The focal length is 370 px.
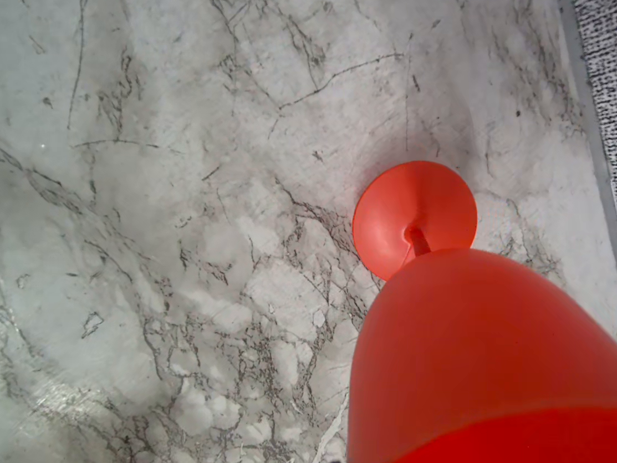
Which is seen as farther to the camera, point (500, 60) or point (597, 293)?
point (597, 293)

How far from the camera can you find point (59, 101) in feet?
0.65

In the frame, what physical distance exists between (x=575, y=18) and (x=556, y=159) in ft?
0.28

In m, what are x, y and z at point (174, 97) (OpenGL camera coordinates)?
(-0.068, 0.064, -0.207)

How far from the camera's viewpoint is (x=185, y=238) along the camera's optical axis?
221 mm

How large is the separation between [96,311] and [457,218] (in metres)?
0.22

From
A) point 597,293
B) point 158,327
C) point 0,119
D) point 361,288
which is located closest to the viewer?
point 0,119

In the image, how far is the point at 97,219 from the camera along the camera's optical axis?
210 millimetres

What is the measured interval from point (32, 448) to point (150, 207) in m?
0.15

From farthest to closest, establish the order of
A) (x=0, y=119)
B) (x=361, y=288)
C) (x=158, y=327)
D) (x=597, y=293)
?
(x=597, y=293) > (x=361, y=288) > (x=158, y=327) > (x=0, y=119)

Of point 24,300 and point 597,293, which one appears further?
point 597,293

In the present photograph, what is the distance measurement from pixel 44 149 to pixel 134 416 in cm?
15.1

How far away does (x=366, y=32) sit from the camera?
0.726ft

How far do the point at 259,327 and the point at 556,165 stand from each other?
241 millimetres

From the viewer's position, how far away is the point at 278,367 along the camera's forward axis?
249 millimetres

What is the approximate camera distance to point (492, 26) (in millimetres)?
237

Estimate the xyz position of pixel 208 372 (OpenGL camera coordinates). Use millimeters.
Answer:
(-64, -86, -238)

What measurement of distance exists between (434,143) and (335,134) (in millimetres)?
68

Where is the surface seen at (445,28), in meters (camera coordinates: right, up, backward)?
(0.084, 0.114, -0.231)

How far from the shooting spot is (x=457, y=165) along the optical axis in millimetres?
250

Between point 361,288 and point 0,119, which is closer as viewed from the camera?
point 0,119

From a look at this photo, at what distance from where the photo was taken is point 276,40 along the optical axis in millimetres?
212

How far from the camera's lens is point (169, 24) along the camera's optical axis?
20.1cm
